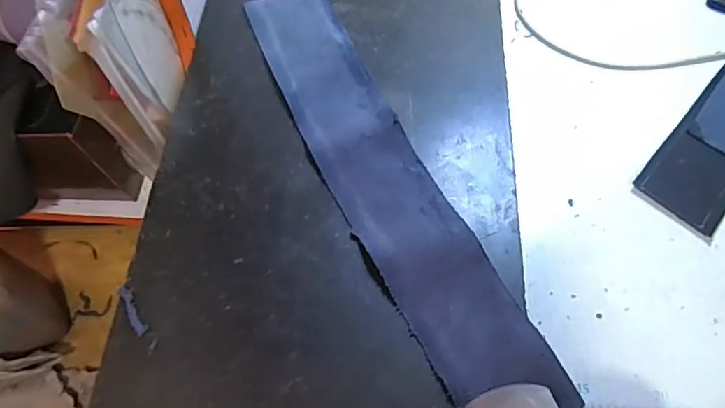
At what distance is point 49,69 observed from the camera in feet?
1.28

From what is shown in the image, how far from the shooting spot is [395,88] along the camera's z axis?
16.33 inches

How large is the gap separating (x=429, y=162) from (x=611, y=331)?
17.0cm

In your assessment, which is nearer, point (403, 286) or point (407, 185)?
point (403, 286)

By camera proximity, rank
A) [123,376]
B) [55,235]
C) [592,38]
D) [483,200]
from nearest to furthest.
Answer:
[123,376], [483,200], [592,38], [55,235]

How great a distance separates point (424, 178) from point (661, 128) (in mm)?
205

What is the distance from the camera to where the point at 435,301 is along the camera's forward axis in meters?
0.33

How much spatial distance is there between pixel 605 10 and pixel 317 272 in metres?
0.36

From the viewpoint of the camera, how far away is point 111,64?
1.241 ft

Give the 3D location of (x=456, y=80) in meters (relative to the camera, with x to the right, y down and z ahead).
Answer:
(0.075, -0.098, 0.419)

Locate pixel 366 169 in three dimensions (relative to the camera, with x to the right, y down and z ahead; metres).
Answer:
(0.004, -0.024, 0.377)

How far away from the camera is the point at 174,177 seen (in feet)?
1.28

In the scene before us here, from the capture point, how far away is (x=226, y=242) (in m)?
0.36

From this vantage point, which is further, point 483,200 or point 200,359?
point 483,200

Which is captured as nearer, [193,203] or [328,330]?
[328,330]

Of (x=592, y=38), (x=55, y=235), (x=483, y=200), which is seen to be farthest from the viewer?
(x=55, y=235)

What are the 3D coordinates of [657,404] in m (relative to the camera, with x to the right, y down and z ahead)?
(0.187, 0.127, 0.318)

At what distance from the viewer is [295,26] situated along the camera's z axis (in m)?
0.45

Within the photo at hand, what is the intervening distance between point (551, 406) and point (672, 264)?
6.17 inches

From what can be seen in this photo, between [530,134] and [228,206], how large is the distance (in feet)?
0.78

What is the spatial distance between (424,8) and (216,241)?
26.4 cm

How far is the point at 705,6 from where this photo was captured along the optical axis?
1.579 feet

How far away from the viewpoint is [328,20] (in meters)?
0.45
